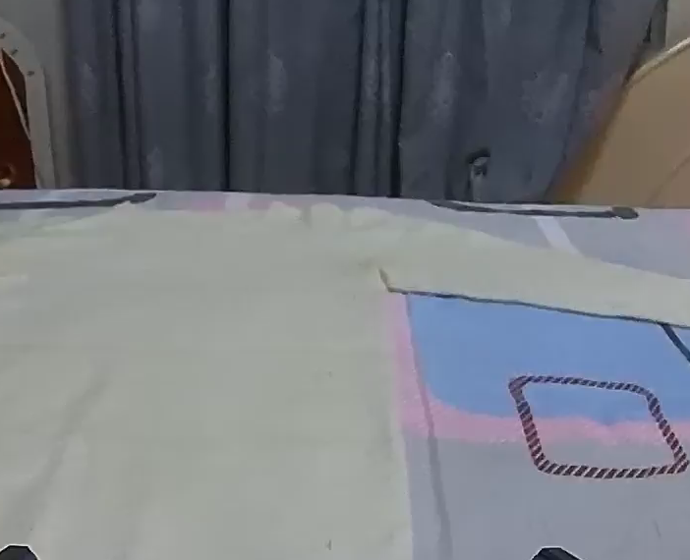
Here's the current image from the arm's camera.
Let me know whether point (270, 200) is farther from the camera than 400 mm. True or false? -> true
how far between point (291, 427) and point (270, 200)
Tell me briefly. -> A straight line from point (291, 427) to point (270, 200) would be 414 mm long.
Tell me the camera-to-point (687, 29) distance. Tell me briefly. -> In this image, the depth of point (687, 29) is roughly 1477 mm.
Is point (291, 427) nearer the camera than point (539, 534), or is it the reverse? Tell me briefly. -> Comparing point (291, 427) with point (539, 534), the nearer to the camera is point (539, 534).
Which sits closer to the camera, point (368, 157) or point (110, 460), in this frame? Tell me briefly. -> Looking at point (368, 157) and point (110, 460), what sits nearer the lens is point (110, 460).
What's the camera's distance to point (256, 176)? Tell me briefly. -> Looking through the camera, point (256, 176) is about 1596 mm away.
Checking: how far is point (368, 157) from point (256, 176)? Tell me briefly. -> The estimated distance from point (256, 176) to point (368, 157) is 248 mm.
